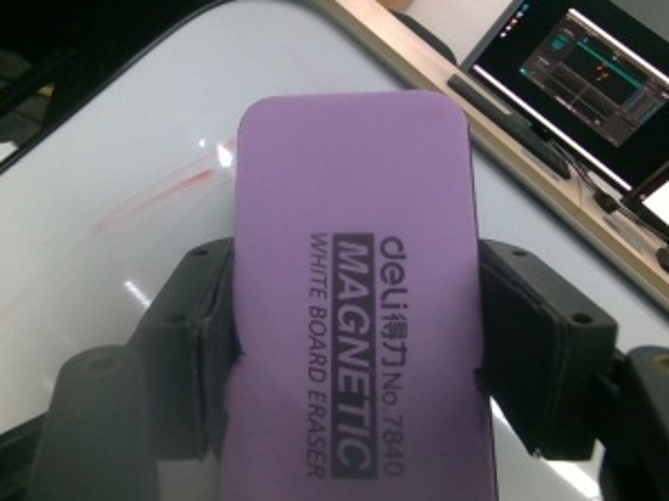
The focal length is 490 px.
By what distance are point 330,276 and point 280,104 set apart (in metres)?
0.034

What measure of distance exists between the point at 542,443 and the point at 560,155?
4.813ft

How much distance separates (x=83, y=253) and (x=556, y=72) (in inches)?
58.94

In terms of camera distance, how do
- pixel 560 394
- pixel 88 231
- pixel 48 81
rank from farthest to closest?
pixel 48 81 → pixel 88 231 → pixel 560 394

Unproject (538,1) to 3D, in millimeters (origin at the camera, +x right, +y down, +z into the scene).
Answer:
(555, -682, 1342)

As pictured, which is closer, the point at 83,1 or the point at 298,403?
the point at 298,403

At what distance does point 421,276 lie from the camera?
0.090 meters

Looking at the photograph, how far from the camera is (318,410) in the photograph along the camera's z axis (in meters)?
0.087

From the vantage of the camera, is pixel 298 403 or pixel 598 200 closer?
pixel 298 403

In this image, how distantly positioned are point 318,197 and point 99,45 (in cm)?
141.8

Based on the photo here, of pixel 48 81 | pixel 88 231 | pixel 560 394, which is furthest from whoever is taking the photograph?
pixel 48 81

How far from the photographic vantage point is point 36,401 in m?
0.115

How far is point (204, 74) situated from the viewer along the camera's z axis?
5.37 inches

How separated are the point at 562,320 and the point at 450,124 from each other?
0.137ft

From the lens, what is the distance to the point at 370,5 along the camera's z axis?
1.558 m

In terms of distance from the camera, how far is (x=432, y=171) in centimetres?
9.2

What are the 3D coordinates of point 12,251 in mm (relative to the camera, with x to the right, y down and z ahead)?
(-85, 0, 124)

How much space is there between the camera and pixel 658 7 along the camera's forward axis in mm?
2838

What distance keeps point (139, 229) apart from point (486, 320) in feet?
0.292

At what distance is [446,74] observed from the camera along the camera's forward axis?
1.436 meters

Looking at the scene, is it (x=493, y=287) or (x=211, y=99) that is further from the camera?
(x=211, y=99)

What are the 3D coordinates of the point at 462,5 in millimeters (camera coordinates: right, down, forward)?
(658, -1271, 2532)

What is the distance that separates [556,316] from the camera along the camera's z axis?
0.072 m
